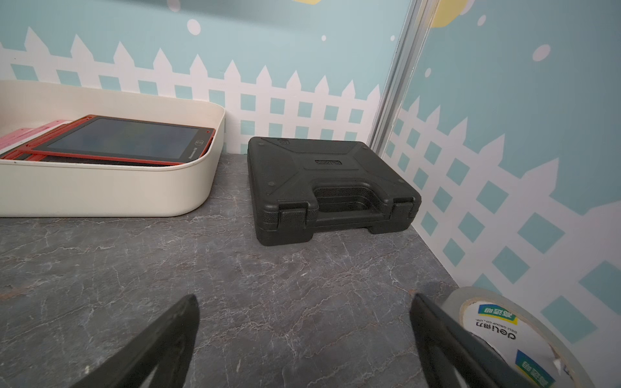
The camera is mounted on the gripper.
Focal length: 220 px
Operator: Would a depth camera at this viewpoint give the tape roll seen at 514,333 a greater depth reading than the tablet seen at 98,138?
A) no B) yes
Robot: A
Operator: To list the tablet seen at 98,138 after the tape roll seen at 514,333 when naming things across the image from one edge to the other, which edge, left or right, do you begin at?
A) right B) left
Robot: A
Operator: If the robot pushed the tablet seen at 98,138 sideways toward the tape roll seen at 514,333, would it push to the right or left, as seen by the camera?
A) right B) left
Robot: A
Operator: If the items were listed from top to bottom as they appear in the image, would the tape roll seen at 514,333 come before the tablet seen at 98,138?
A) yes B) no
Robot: B
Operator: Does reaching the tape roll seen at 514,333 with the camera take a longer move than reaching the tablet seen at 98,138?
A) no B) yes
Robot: A
